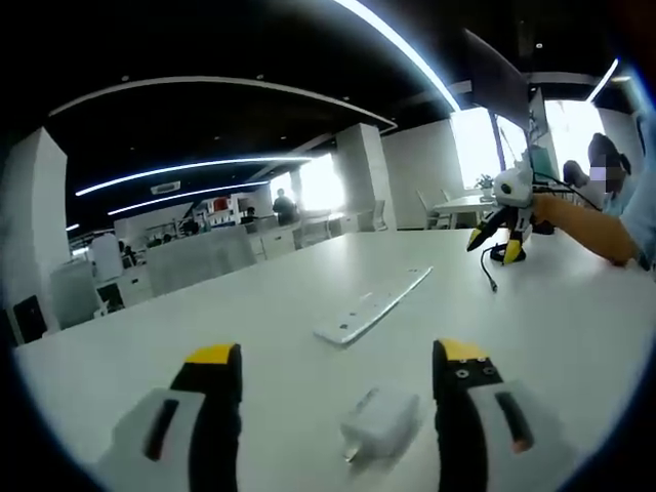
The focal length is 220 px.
Q1. What's nearer the camera in this picture, the spot at (314,204) or the spot at (295,406)?
A1. The nearer one is the spot at (295,406).

Q2. Give a pixel on a white power strip, and its distance along the optical axis in feet.
A2. (371,305), 1 foot

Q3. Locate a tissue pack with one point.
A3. I can't find the tissue pack in this picture.

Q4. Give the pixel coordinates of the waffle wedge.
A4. No waffle wedge in view, so I can't say.

Q5. Find the distance between the spot at (302,152) and the camera. Give it in feet.
A5. I'd estimate 18 feet.

